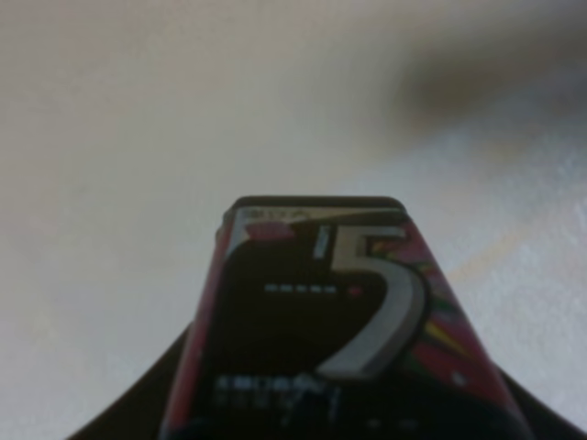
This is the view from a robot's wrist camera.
Depth reading at the spot at pixel column 572, row 299? [inches] Format: JSON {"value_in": 9.1}
Based on this photo, what's the distance between the spot at pixel column 323, row 123 and the spot at pixel column 190, row 287? [inches] Format: JSON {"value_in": 3.5}
How far does the camera sit from the spot at pixel column 116, row 51? [inches] Format: JSON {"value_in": 8.9}
the camera and the spot at pixel column 160, row 258 more than 5 in apart? Format: JSON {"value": true}
What's the z-distance of the spot at pixel column 278, row 25 from the camera? [inches] Format: JSON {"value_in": 8.7}
